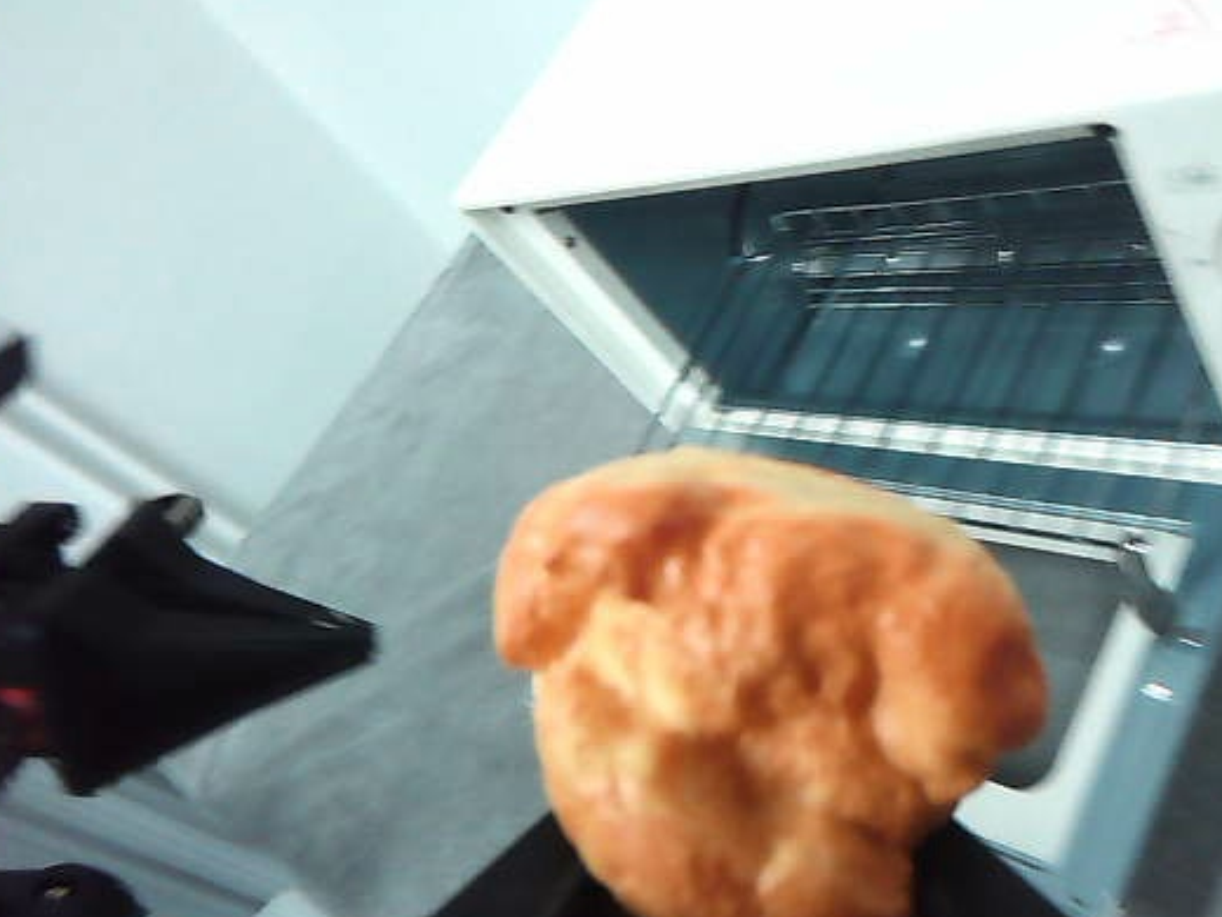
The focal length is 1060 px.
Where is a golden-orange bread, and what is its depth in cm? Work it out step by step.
Position in the image: (781, 657)
Edge pixels: (504, 559), (945, 815)
Apparent span = √((945 - 504)² + (815 - 559)²) = 510 px
True span ≈ 4.2 cm
Distance from the camera = focal length · true span / apparent span = 1060 · 4.2 / 510 = 8.7 cm
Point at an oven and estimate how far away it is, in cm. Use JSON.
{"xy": [1122, 316], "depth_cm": 44.2}
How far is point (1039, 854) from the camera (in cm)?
33.7
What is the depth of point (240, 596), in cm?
30.5
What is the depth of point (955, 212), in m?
0.500
